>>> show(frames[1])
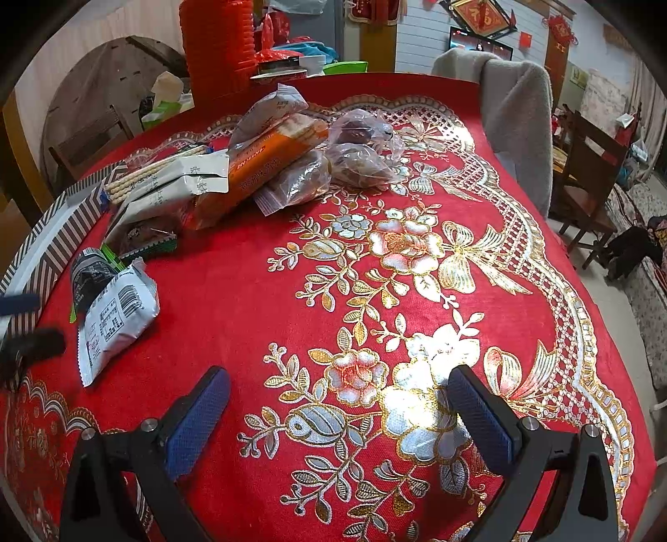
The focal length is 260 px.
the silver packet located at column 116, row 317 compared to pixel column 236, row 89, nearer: silver packet located at column 116, row 317
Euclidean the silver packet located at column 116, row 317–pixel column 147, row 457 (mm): 103
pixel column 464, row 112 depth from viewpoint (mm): 271
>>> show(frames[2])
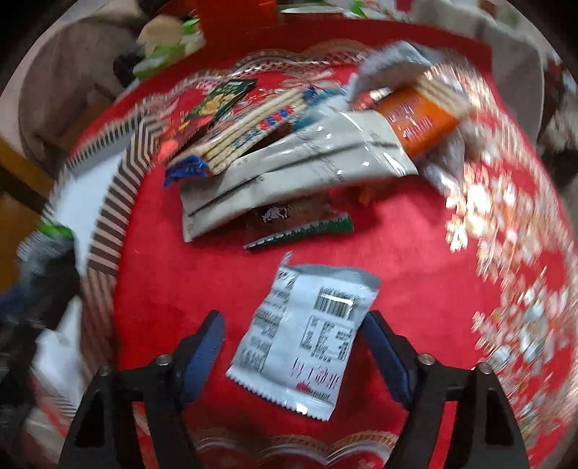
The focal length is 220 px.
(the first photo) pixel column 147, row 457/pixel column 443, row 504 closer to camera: pixel column 147, row 457
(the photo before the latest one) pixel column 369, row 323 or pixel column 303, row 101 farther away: pixel column 303, row 101
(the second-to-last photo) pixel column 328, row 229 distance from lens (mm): 171
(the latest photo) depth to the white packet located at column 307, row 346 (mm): 104
